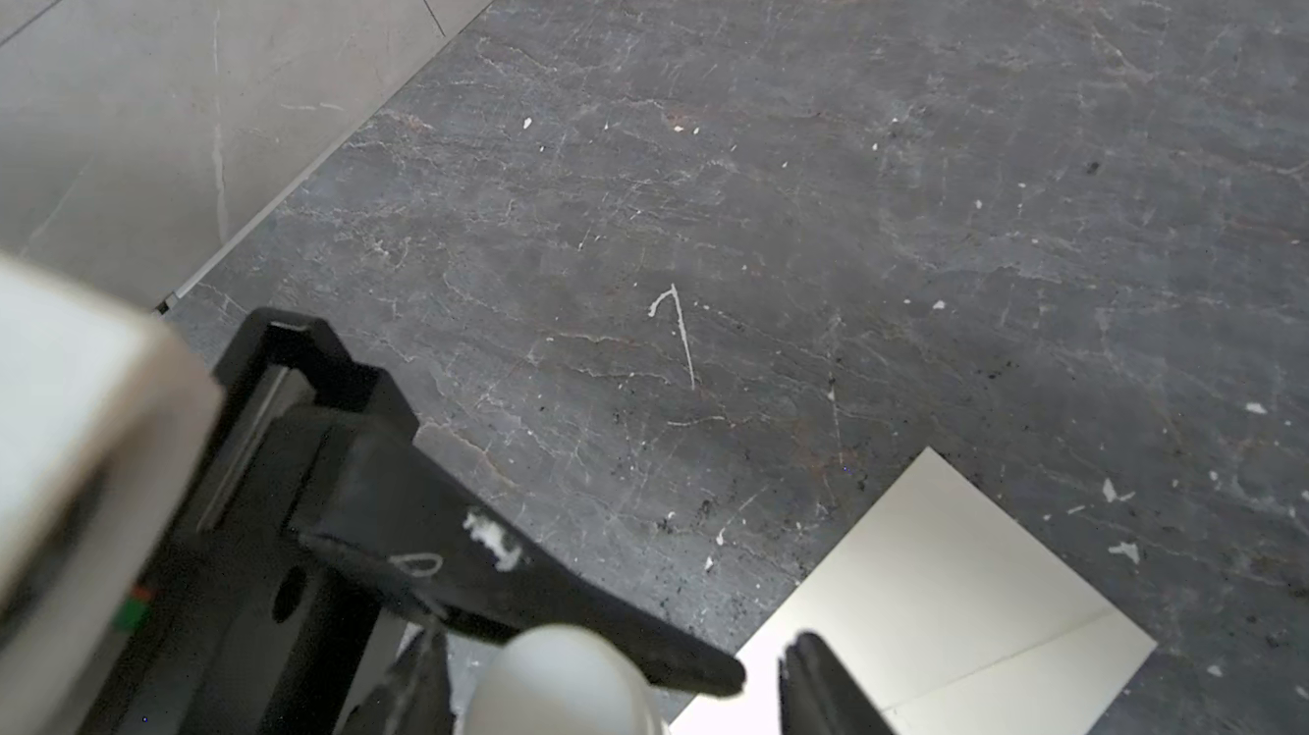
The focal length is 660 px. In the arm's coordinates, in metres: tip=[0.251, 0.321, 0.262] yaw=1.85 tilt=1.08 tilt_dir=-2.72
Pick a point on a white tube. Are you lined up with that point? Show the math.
White tube: at (560, 722)
Going straight down, the gripper lands at: (610, 660)
Gap right in the image ≈ -0.002 m
Gap up in the image ≈ -0.008 m
Image right, in the arm's axes = (cos(yaw), sin(yaw)) = (cos(1.85), sin(1.85)) = (-0.276, 0.961)
Image up, in the arm's axes = (-sin(yaw), cos(yaw)) = (-0.961, -0.276)
Move = gap right × image right + gap up × image up = -0.002 × (-0.276, 0.961) + (-0.008) × (-0.961, -0.276) = (0.008, 0.000) m
Goal = tip + move = (0.251, 0.321) + (0.008, 0.000) = (0.259, 0.321) m
Length of the move = √(0.008² + 0.000²) = 0.008 m
Lined up (within 0.02 m)? 0.008 < 0.02, so yes
